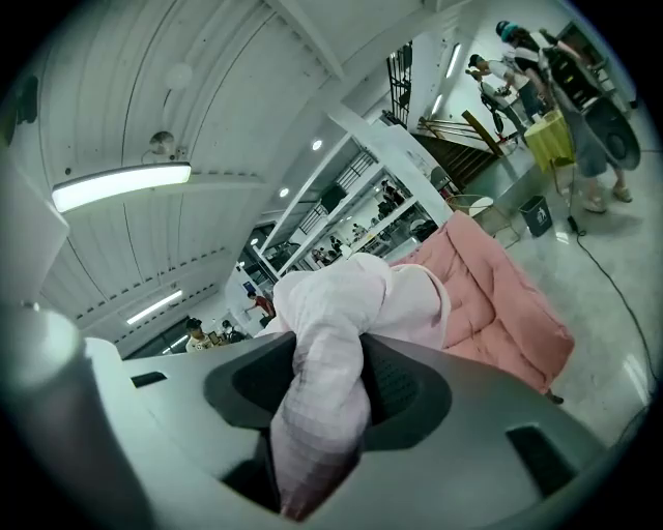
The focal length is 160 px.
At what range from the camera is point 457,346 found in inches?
20.86

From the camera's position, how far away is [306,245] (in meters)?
1.767

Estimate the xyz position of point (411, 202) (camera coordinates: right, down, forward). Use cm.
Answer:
(70.4, -50.7, 120.3)

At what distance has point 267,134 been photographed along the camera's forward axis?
159.3 centimetres

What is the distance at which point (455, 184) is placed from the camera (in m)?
2.522

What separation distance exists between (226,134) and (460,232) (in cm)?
216.5

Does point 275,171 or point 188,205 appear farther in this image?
point 275,171

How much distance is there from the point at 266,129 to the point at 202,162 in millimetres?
863

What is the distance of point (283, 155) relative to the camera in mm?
2021

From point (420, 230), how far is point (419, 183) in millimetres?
514

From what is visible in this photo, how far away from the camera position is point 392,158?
1.398 metres

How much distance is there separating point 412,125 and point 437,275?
637.1 centimetres

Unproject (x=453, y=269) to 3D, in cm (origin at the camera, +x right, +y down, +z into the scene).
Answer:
(57.0, 3.8, 61.1)

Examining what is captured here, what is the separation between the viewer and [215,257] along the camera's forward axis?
9.583 feet

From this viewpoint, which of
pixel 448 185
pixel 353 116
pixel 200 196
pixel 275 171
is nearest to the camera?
pixel 353 116

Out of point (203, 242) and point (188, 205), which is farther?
point (203, 242)

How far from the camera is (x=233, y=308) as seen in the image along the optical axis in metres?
4.060

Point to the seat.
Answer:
(498, 290)

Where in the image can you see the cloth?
(333, 362)
